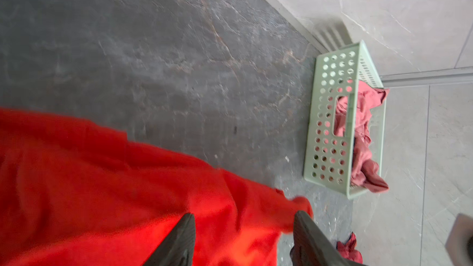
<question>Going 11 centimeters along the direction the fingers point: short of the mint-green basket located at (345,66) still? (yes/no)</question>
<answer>Yes.</answer>
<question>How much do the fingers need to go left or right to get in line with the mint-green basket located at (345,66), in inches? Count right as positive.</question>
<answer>+7</answer>
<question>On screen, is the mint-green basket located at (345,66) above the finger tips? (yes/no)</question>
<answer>Yes.</answer>
